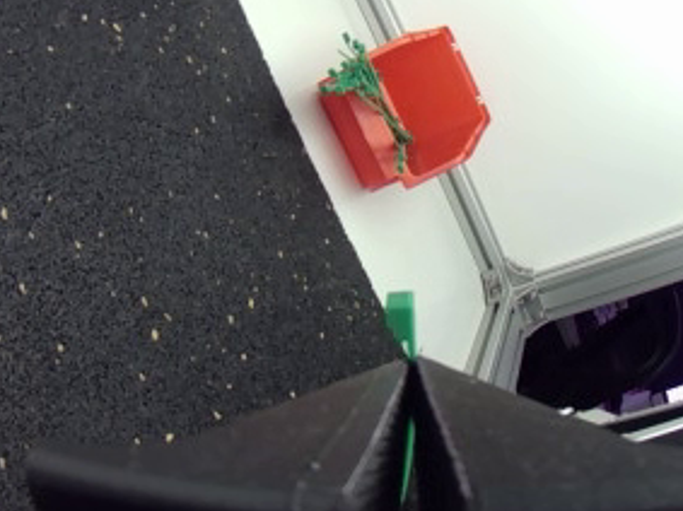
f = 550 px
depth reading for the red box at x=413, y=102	716 mm.
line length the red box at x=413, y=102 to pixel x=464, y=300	288 mm.
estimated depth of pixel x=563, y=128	764 mm.
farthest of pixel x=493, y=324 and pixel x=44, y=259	Pixel x=493, y=324.
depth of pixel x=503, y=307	812 mm.
